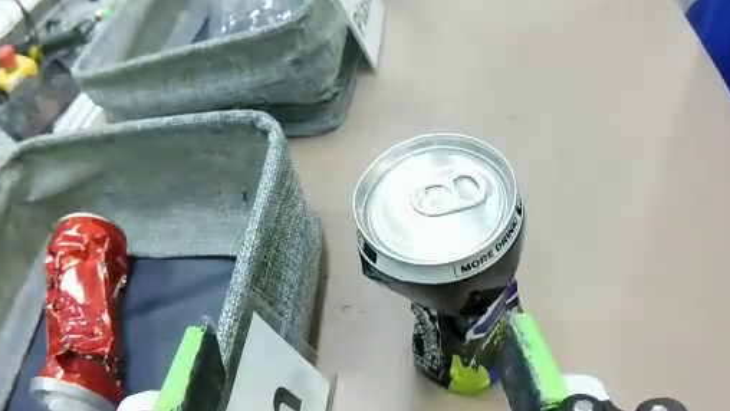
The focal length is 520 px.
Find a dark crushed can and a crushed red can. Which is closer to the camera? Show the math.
Dark crushed can: pixel (439, 204), depth ≈ 16.7 cm
Crushed red can: pixel (78, 384), depth ≈ 22.9 cm
Comparison: 16.7 < 22.9
Answer: dark crushed can
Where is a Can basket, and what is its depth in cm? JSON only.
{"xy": [196, 186], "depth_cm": 33.3}
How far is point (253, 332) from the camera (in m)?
0.204
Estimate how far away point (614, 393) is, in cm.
22.7
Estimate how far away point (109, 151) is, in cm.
32.0
